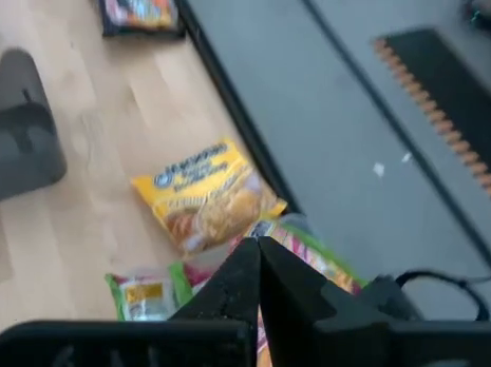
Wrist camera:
### Looking at the picture, what's the actual width of the yellow chicken packet at pixel (209, 195)?
The yellow chicken packet at pixel (209, 195): about 126 millimetres.

### What's the distance from my viewpoint to the yellow chicken packet at pixel (209, 195)?
Its depth is about 378 millimetres.

